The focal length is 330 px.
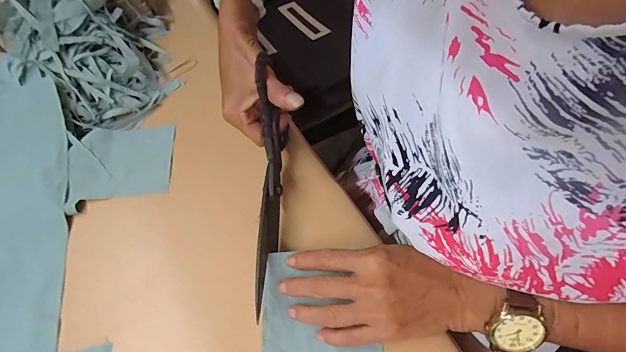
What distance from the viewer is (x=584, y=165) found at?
150 millimetres

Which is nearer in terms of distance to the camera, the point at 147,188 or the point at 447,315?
the point at 447,315

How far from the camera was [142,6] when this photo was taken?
1.517 ft

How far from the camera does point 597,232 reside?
0.16m

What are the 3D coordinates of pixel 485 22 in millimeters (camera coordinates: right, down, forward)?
(81, -72, 155)

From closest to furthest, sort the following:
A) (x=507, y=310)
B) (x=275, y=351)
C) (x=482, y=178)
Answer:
(x=482, y=178)
(x=507, y=310)
(x=275, y=351)

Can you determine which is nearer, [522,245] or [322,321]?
[522,245]

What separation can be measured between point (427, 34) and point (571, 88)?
80 mm

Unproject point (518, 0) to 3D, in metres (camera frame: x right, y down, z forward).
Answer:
(0.084, -0.072, 0.135)

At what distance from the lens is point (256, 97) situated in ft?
0.97

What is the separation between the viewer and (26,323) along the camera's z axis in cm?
28.0

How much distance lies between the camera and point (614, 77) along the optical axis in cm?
12.5

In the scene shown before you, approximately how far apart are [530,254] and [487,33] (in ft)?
0.40

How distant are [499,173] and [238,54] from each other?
0.760ft

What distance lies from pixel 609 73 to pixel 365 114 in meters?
0.15

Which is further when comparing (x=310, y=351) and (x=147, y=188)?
(x=147, y=188)

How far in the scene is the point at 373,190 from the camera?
35.8 centimetres

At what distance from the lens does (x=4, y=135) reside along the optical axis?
37.0 cm

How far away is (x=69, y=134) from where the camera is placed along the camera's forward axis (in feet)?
1.18

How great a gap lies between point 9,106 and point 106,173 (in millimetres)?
144

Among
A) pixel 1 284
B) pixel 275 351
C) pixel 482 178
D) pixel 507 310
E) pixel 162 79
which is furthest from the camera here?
pixel 162 79

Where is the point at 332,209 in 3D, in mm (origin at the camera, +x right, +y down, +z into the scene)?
(18, 32, 314)

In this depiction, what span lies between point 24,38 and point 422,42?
0.44m
